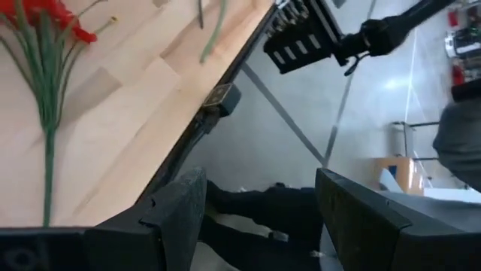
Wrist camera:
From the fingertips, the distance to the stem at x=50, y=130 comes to 10.1 in.
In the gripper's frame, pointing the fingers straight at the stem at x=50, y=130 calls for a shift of 8.3 in to the left and 1.0 in down.
